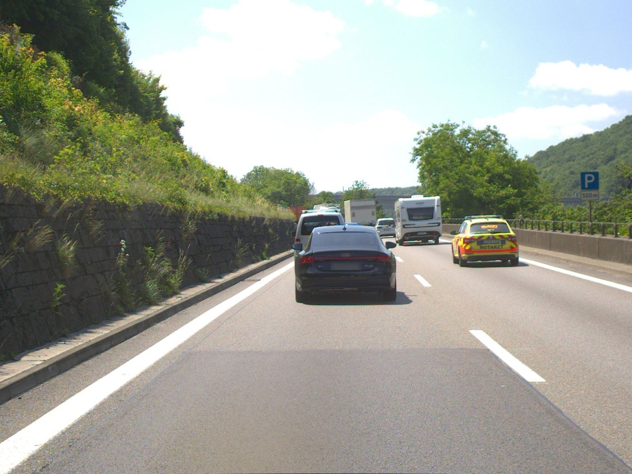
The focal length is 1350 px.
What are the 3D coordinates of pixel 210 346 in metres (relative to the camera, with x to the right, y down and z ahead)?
(-1.29, 1.33, 16.60)

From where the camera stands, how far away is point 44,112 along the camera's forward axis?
82.9 feet

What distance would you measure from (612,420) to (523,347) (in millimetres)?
5992

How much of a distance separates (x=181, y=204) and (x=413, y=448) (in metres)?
20.6

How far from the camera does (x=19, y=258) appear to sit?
14772 millimetres

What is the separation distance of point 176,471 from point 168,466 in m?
0.24

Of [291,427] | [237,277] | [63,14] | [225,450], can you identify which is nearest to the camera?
[225,450]

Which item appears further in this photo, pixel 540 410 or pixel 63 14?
pixel 63 14

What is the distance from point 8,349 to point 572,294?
1585cm

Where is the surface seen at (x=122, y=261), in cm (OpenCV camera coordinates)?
(-299, 38, 2093)

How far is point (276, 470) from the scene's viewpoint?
825 centimetres

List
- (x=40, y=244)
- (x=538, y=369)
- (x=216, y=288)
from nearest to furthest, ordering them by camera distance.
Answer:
1. (x=538, y=369)
2. (x=40, y=244)
3. (x=216, y=288)

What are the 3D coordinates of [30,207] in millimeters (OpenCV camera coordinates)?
(-3411, -349, 16185)

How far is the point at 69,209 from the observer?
59.7 feet

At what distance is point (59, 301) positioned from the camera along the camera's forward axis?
16.0 metres

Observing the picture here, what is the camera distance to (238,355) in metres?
15.5

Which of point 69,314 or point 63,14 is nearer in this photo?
point 69,314

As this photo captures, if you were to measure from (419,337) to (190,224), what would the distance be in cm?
1329

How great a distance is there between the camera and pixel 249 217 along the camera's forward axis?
4551 centimetres

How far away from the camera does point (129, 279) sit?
806 inches

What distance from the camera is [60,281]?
16526mm

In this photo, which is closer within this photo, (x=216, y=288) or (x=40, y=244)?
(x=40, y=244)

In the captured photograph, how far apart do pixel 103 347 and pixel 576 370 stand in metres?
5.31
